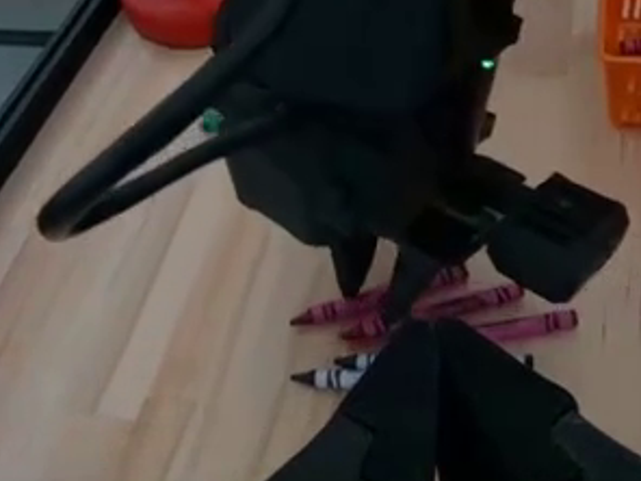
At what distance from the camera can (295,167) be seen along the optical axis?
0.215 m

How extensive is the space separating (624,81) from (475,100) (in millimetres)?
155

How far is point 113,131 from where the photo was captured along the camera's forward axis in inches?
18.65

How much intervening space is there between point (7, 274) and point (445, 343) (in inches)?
14.86

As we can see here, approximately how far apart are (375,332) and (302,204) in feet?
0.440

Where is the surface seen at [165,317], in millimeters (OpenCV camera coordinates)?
(-79, 40, 374)

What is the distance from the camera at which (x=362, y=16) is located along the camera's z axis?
0.162m

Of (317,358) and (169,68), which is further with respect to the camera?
(169,68)

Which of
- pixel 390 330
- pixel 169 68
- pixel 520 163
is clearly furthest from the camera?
pixel 169 68

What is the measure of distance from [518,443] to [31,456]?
12.96 inches

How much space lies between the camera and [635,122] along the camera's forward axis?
0.377m

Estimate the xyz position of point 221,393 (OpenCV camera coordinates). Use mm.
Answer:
(-46, 73, 341)

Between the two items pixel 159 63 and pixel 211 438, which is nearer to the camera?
pixel 211 438

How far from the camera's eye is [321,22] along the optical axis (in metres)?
0.167

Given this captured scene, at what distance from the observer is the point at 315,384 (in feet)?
1.084

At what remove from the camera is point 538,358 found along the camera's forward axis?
316mm

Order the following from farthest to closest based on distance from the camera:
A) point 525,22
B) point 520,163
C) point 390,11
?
point 525,22 > point 520,163 > point 390,11

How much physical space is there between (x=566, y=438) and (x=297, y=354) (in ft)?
0.933

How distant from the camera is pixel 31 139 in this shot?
1.583 ft

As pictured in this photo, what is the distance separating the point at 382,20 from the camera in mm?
161

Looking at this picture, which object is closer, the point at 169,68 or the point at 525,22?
the point at 525,22

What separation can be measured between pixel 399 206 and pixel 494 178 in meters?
0.050

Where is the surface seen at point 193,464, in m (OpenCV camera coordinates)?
(-0.056, 0.101, 0.323)
